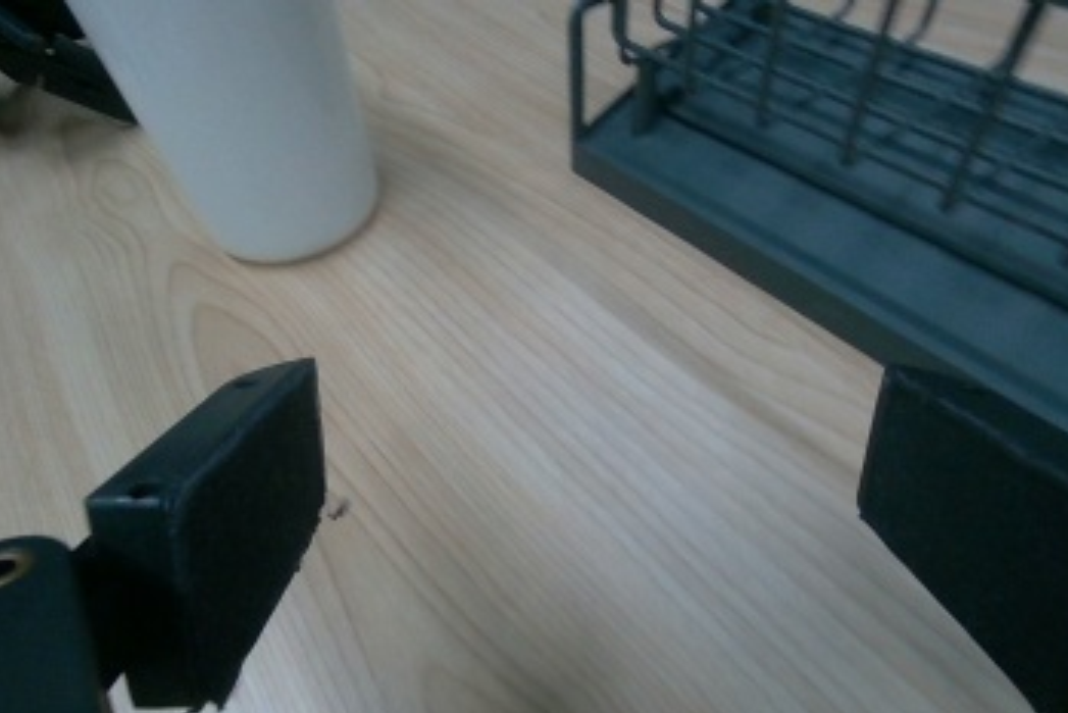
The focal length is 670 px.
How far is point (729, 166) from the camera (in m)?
0.220
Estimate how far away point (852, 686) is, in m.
0.133
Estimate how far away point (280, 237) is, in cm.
22.4
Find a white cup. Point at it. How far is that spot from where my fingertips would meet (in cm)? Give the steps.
Where the fingertips would meet: at (577, 405), depth: about 11.2 cm
White cup: at (231, 68), depth: about 18.1 cm
Ahead = object depth - fingertip depth = 18.1 - 11.2 = 6.9 cm
Right of the fingertips: about -8.9 cm
Down from the fingertips: about -8.8 cm
Straight-line distance = sqrt(ahead^2 + right^2 + down^2) = sqrt(6.9^2 + (-8.9)^2 + (-8.8)^2) = 14.3 cm
